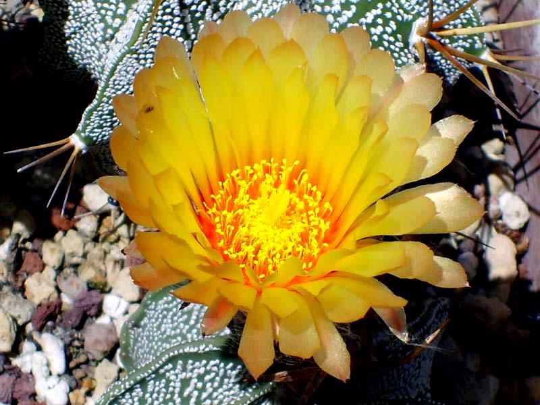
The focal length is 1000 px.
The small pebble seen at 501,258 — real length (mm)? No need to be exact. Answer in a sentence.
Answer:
It's about 12 millimeters long.
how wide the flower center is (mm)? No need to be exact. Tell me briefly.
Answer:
24 millimeters
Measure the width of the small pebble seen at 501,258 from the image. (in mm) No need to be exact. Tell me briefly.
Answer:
8 millimeters
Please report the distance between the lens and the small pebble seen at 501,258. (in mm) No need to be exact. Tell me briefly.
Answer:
Approximately 253 millimeters.
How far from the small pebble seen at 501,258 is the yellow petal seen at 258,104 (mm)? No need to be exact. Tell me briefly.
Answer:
Straight line: 104 millimeters.
